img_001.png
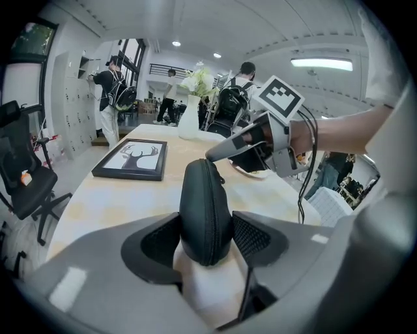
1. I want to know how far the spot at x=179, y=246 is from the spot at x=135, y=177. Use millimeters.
148
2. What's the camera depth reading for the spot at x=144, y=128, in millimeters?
476
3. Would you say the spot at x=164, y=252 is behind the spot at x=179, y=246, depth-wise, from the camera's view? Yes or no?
no
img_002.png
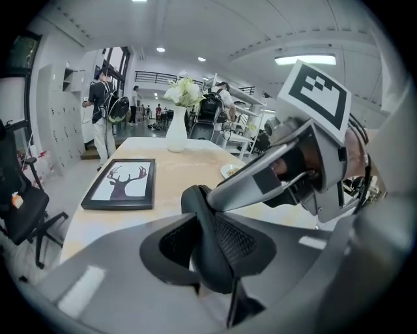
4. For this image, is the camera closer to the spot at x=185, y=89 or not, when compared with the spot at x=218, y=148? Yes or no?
yes
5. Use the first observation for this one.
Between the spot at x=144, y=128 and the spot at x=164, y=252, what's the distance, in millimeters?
579
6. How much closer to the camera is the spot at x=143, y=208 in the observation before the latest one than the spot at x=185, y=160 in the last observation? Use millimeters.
255
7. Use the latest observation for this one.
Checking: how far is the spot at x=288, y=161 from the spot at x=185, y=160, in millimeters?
349
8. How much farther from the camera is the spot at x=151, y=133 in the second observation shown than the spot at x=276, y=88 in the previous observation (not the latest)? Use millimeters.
2802
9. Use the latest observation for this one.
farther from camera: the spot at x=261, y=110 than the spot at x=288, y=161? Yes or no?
yes
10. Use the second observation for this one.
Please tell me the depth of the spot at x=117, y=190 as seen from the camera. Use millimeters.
169
